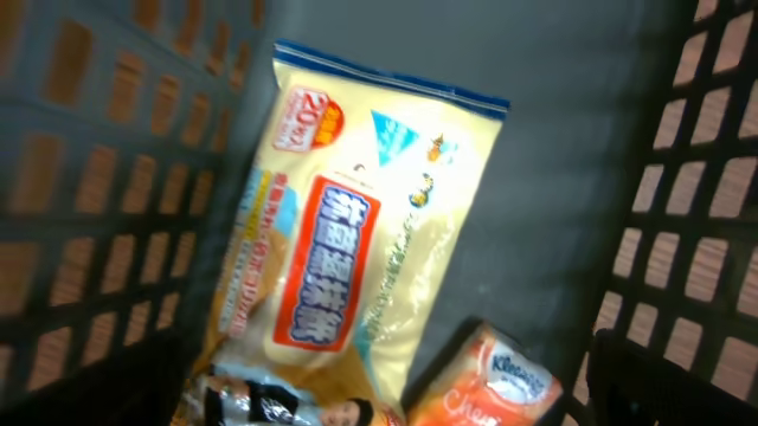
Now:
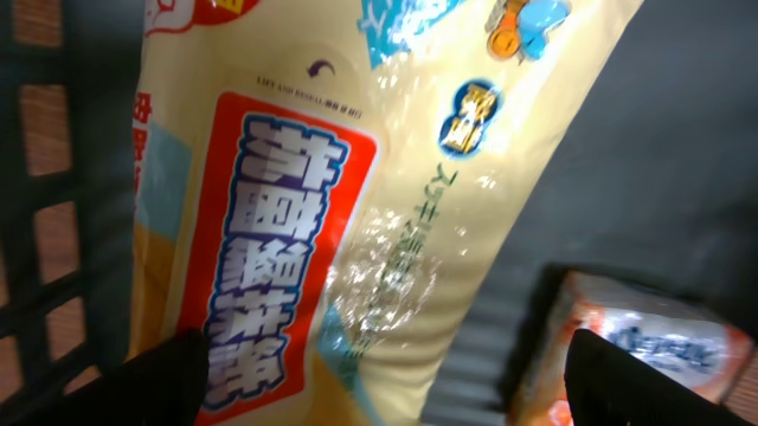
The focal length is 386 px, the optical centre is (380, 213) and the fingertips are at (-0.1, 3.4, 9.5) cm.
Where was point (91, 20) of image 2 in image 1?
[235, 141]
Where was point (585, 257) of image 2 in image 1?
[487, 314]
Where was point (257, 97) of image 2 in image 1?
[331, 178]
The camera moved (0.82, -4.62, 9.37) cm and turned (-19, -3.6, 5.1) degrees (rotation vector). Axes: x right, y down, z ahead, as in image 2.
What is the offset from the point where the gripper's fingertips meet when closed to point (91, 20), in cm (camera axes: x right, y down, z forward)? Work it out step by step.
Match in image 1: (235, 141)
Lens distortion: small
Corrected for the turn = (235, 141) rotated by (19, 3.6, -5.1) degrees = (234, 12)
Shift in x = 234 − 91 = 143 px
Pixels from centre = 234 − 380 = -146 px
Depth = (focal length × move right − pixels from centre × move ahead) ÷ shift = (386 × 0.82 − (-146) × 9.37) ÷ 143 = (316.52 − (-1368.02)) ÷ 143 = 1684.54 ÷ 143 = 11.8 cm
Right of the camera = (x − centre x) × depth ÷ focal length = (91 − 380) × 11.8 ÷ 386 = -8.8 cm
Down from the camera = (y − centre y) × depth ÷ focal length = (20 − 213) × 11.8 ÷ 386 = -5.9 cm
Offset = (right, down, depth) − fingertips = (-8.8, -5.9, 11.8) − (-0.1, 3.4, 9.5) = (-8.7, -9.3, 2.3) cm
Is that point where the fingertips would close? no
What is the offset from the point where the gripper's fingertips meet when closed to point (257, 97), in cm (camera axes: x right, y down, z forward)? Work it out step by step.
Match in image 1: (331, 178)
Lens distortion: small
Corrected for the turn = (331, 178) rotated by (19, 3.6, -5.1) degrees = (343, 45)
Shift in x = 343 − 257 = 86 px
Pixels from centre = 343 − 380 = -37 px
Depth = (focal length × move right − pixels from centre × move ahead) ÷ shift = (386 × 0.82 − (-37) × 9.37) ÷ 86 = (316.52 − (-346.69)) ÷ 86 = 663.21 ÷ 86 = 7.7 cm
Right of the camera = (x − centre x) × depth ÷ focal length = (257 − 380) × 7.7 ÷ 386 = -2.5 cm
Down from the camera = (y − centre y) × depth ÷ focal length = (97 − 213) × 7.7 ÷ 386 = -2.3 cm
Offset = (right, down, depth) − fingertips = (-2.5, -2.3, 7.7) − (-0.1, 3.4, 9.5) = (-2.4, -5.7, -1.8) cm
Is that point where the fingertips would close? no
